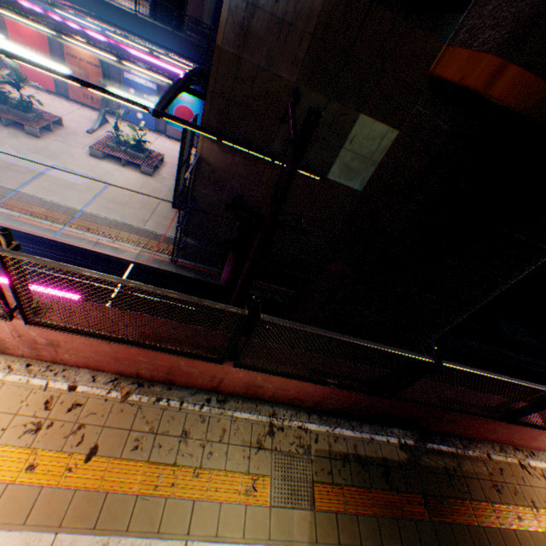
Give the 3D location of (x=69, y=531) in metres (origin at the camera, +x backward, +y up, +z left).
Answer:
(-2.96, -2.81, 2.21)

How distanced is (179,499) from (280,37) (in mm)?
13212

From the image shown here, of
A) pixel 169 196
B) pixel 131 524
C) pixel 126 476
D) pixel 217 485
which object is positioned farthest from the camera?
pixel 169 196

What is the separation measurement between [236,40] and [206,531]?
44.2ft

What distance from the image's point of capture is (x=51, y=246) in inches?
508

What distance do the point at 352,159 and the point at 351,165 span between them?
0.32 m

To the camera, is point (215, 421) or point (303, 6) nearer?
point (215, 421)

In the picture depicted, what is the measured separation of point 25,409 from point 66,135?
71.0ft

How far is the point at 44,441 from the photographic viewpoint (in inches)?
133

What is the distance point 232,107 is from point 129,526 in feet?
42.4

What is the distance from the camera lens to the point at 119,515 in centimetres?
318

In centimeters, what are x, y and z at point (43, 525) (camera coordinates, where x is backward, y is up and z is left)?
(-293, -271, 247)

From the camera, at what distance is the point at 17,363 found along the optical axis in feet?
12.5

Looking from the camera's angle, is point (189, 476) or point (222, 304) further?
point (189, 476)

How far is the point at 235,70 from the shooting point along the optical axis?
10.6m

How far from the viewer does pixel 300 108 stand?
11445mm

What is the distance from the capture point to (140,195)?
55.6ft

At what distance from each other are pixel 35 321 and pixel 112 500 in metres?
2.31

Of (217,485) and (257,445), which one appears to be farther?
(257,445)

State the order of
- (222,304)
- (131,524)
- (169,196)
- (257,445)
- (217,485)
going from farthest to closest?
1. (169,196)
2. (257,445)
3. (217,485)
4. (131,524)
5. (222,304)

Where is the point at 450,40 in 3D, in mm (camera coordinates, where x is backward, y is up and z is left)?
(-3615, 3079, -2344)

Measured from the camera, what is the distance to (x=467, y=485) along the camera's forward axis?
4.98m

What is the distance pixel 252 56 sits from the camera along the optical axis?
10.3 m
